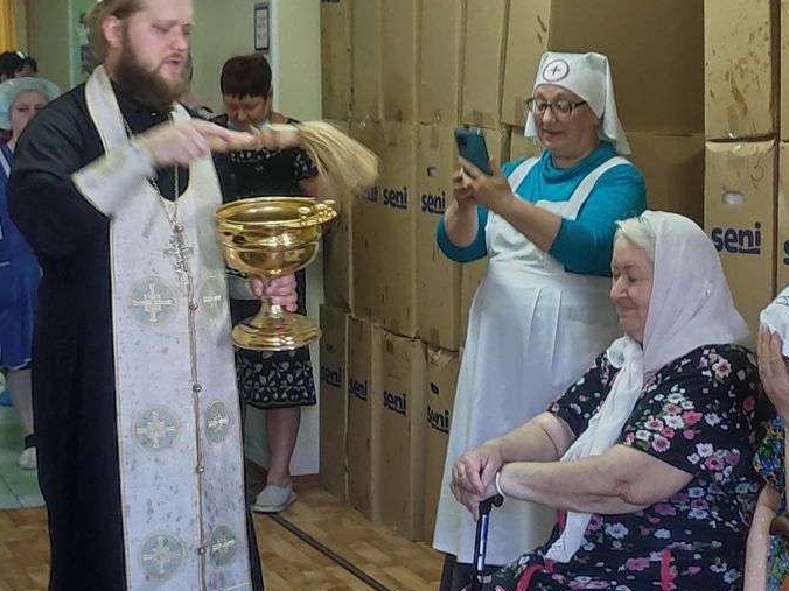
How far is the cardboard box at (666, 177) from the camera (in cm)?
438.7
